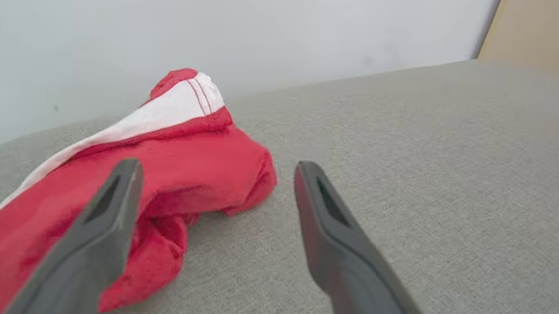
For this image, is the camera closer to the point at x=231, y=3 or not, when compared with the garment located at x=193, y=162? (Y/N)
N

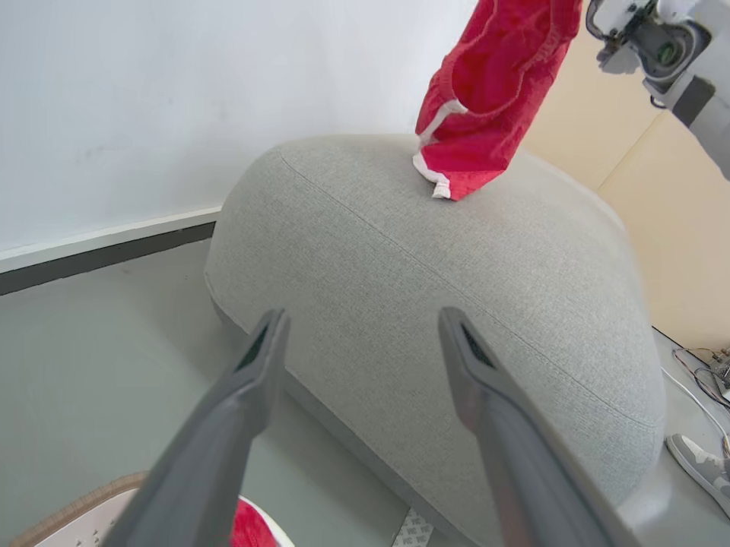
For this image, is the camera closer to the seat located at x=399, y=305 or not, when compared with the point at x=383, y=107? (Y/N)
Y

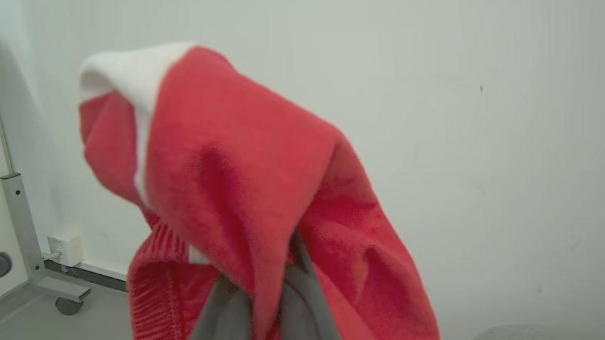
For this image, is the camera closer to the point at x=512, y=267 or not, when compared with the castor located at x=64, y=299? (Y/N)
Y

